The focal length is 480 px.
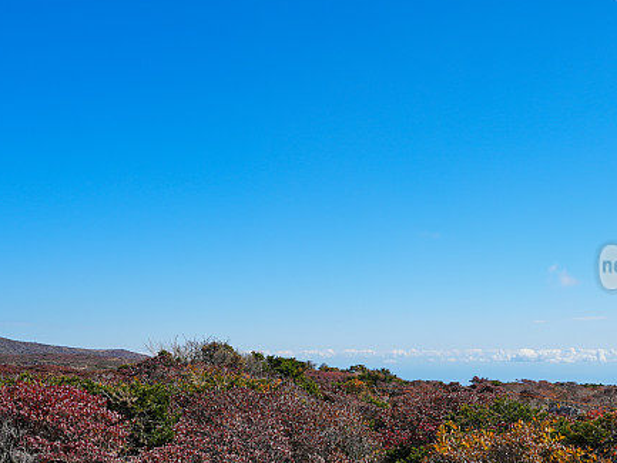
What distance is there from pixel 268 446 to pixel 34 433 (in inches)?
112

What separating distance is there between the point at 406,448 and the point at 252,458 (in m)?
2.88

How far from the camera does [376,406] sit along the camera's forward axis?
36.6 ft

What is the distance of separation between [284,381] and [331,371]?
1028cm

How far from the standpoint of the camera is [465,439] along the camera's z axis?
5.45m

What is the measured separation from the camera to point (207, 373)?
12214 mm

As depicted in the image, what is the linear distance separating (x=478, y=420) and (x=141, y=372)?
372 inches

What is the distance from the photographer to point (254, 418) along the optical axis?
7429 mm

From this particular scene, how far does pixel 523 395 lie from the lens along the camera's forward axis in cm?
1813

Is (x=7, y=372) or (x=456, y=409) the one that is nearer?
(x=456, y=409)

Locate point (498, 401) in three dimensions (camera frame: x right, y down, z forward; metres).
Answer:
(3.99, 3.60, 9.47)

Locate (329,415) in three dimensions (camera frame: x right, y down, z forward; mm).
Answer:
(403, 3228, 8030)

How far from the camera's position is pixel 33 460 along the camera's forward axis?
16.8 feet

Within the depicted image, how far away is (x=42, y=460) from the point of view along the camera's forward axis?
5183 millimetres

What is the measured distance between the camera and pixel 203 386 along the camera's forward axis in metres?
10.3

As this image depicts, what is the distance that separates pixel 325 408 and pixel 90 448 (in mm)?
4362

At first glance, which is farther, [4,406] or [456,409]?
[456,409]

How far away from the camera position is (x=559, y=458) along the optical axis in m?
5.19

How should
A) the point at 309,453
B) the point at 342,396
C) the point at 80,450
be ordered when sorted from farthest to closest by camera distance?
the point at 342,396 > the point at 309,453 > the point at 80,450

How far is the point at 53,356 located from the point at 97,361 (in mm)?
10403

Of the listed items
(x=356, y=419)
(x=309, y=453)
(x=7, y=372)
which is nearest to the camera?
(x=309, y=453)

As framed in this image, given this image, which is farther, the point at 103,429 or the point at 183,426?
the point at 183,426

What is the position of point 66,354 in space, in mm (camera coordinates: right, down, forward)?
(-30137, 15970, 61917)
